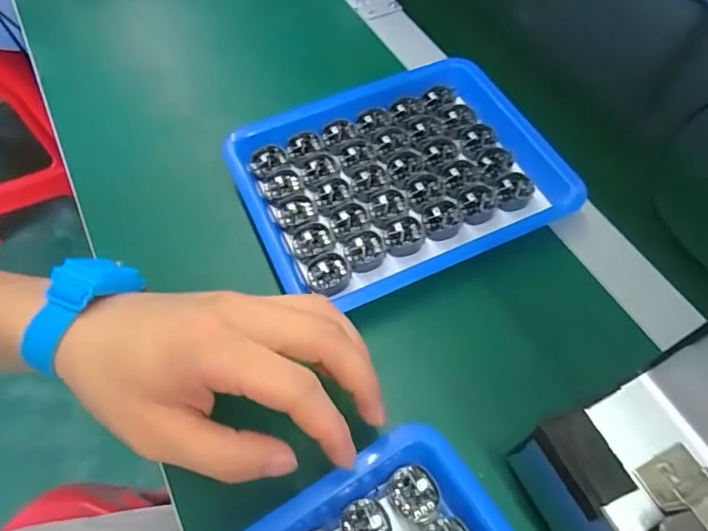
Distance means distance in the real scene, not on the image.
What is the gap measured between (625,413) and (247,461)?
167mm

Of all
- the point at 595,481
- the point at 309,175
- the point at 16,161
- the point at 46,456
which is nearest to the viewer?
the point at 595,481

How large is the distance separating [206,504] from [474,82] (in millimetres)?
354

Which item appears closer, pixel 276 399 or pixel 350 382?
pixel 276 399

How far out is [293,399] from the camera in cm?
21.2

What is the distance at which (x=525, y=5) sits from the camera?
5.722 ft

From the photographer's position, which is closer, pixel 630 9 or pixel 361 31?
pixel 361 31

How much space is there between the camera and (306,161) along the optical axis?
0.379 meters

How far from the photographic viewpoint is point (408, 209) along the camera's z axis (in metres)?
0.354

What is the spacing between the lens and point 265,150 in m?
0.382

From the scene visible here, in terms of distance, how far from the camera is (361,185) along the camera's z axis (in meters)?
0.366

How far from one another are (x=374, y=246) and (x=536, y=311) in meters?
0.111

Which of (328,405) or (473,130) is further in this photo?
(473,130)

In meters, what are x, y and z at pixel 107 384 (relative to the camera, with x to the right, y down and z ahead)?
(-0.107, 0.052, 0.218)

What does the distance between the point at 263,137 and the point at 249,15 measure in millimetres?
215

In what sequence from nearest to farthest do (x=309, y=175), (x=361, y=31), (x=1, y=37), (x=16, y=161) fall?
(x=309, y=175) → (x=361, y=31) → (x=1, y=37) → (x=16, y=161)

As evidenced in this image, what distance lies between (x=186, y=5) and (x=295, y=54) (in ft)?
0.437

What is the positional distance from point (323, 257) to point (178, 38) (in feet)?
1.134

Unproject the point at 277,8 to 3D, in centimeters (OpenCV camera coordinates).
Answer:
(-7.7, -26.1, 50.9)

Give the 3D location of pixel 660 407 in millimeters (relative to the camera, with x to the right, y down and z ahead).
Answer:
(130, 60, 213)

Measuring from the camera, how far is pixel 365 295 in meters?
0.303

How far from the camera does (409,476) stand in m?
0.265

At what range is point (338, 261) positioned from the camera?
0.330 meters
